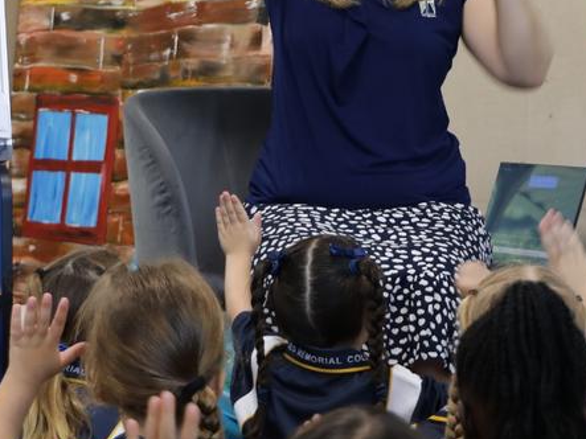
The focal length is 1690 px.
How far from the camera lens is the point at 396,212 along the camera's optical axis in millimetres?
2548

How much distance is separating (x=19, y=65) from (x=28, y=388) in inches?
167

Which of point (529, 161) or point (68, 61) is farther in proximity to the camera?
point (68, 61)

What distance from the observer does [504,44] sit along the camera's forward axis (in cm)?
254

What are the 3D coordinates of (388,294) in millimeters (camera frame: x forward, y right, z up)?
(2395, 135, -106)

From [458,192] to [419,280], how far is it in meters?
0.27

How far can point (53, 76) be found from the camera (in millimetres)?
5849

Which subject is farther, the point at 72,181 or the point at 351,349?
the point at 72,181

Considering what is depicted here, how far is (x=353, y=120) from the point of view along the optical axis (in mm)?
2553

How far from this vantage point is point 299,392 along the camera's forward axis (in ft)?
7.43

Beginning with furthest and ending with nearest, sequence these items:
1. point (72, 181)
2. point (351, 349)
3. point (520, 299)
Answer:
1. point (72, 181)
2. point (351, 349)
3. point (520, 299)

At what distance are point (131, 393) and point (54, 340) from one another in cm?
12

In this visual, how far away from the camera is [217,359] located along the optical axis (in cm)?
196

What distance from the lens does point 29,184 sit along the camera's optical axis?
5.86m

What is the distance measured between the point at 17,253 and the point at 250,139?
2.66m

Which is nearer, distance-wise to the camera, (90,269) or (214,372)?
(214,372)

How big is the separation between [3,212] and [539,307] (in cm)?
189

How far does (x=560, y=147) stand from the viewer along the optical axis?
12.8 feet

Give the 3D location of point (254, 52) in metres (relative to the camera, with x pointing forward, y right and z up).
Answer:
(4.92, -0.11, 0.48)

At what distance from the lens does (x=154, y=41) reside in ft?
17.5

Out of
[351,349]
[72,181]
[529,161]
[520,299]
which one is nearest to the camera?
[520,299]

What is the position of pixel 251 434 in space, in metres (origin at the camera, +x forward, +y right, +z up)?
(2.27, -0.06, -0.29)

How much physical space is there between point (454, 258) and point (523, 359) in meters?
0.80
